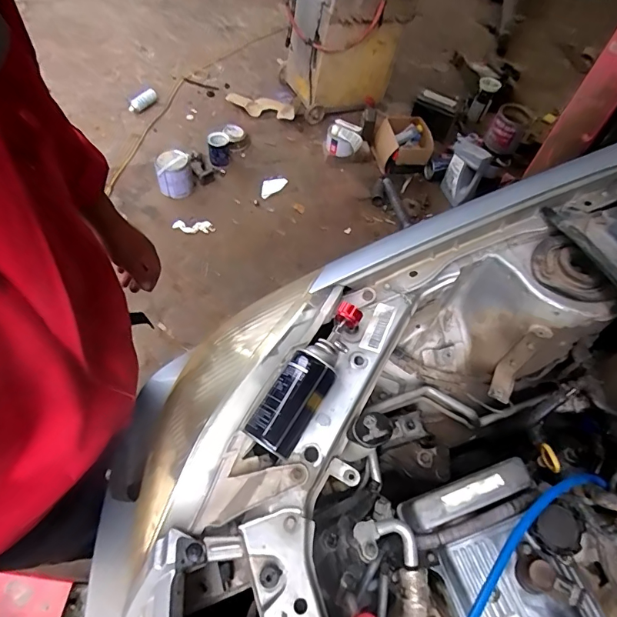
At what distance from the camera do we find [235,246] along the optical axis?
6.303ft

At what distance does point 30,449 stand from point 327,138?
2.119 metres

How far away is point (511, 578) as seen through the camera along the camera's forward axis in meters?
0.523

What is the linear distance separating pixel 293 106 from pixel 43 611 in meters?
2.396

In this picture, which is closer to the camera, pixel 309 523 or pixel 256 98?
pixel 309 523

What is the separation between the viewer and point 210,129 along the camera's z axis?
2.258 meters

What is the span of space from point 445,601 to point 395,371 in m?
0.341

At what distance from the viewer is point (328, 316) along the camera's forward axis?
24.12 inches

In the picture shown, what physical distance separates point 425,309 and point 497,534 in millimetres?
339

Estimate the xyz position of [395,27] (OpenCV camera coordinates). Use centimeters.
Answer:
(42.4, -136.5, 210.5)

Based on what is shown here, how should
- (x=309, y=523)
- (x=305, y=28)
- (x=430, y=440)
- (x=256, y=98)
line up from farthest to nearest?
(x=256, y=98), (x=305, y=28), (x=430, y=440), (x=309, y=523)

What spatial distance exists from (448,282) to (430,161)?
1731 mm

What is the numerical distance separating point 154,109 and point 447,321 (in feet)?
7.198

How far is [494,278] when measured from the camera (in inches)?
26.61

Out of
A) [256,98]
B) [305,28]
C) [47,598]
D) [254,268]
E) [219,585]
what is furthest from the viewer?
[256,98]

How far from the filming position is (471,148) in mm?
2023

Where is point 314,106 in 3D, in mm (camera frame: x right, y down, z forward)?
(32, -1120, 2405)

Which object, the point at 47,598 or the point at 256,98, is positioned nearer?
the point at 47,598

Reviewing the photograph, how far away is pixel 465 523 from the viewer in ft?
1.838

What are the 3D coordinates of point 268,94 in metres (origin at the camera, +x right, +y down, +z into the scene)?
(-0.230, -1.245, 2.520)

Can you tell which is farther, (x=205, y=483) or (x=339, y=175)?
(x=339, y=175)

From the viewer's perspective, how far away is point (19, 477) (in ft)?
1.195

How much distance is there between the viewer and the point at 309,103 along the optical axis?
2419 mm
